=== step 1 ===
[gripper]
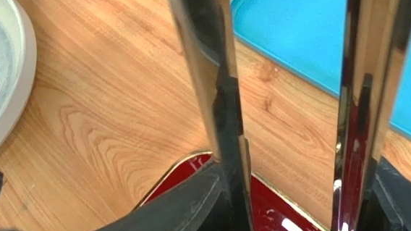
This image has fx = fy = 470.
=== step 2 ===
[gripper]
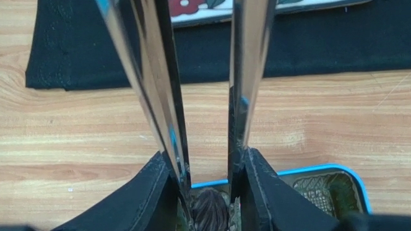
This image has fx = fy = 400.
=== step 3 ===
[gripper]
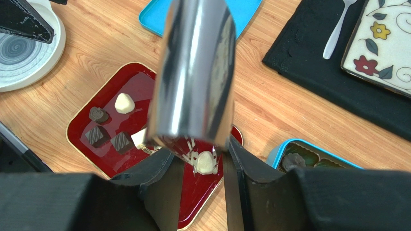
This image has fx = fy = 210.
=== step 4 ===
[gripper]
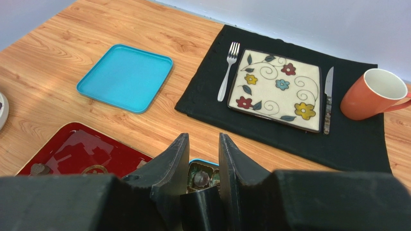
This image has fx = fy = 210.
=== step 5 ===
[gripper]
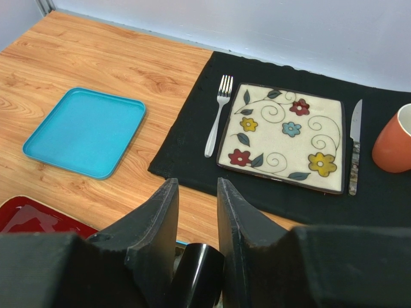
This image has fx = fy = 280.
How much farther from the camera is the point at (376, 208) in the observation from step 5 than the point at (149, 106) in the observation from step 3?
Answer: 4.1 inches
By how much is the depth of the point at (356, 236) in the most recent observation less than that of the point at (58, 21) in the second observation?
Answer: 13.4 inches
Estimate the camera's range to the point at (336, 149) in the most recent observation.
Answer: 19.4 inches
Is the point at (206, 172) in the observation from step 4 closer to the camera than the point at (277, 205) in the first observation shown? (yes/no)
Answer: no
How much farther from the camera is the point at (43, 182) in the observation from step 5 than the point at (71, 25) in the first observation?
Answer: 3.6 inches
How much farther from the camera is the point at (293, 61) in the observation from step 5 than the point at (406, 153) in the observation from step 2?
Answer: 12.4 inches
